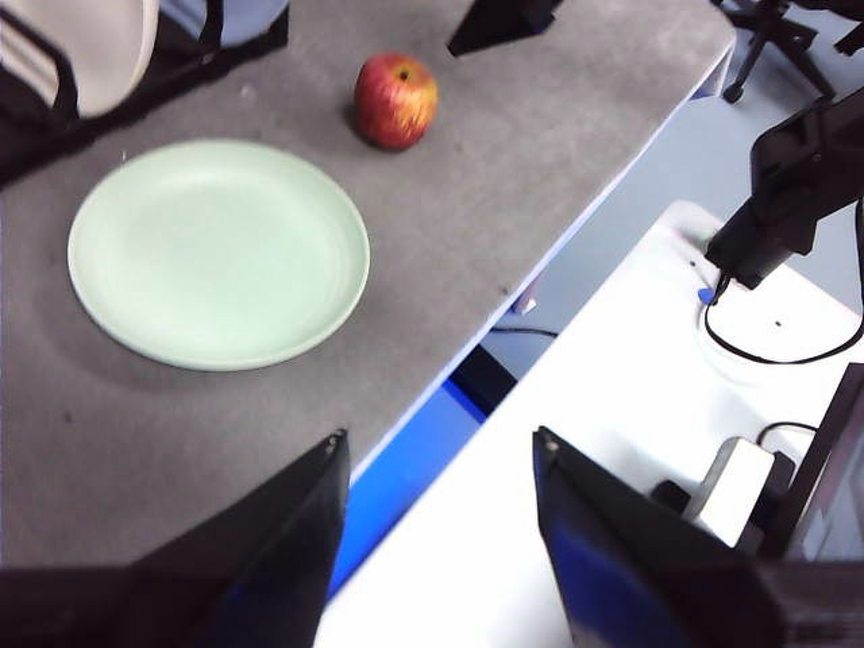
**If the ratio of the length of the apple to the length of the green plate at (220, 253) were reported as greater than 1, would that be an error?
Options: yes | no**
yes

**Would turning the camera to the left make the green plate at (220, 253) drift toward the edge of the frame?
Options: yes | no**
no

**Comparing the apple with the green plate at (220, 253), is it an error to call the apple the smaller one?
Options: yes | no**
no

